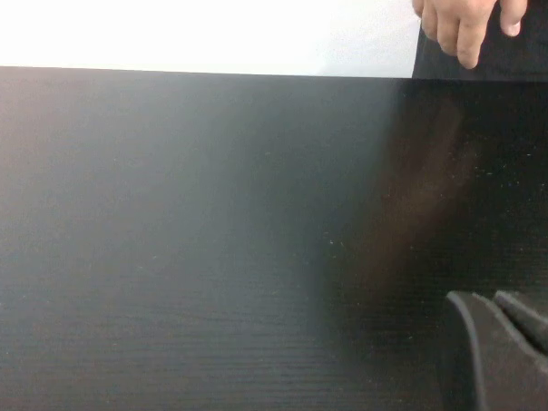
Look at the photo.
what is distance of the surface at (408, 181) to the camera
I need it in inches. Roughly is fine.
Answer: 16 inches
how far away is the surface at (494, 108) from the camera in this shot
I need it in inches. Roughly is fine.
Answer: 20 inches
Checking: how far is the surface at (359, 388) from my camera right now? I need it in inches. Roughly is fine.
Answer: 10 inches
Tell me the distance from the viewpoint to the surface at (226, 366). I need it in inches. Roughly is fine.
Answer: 11 inches
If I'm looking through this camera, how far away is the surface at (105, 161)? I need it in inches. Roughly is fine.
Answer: 16 inches
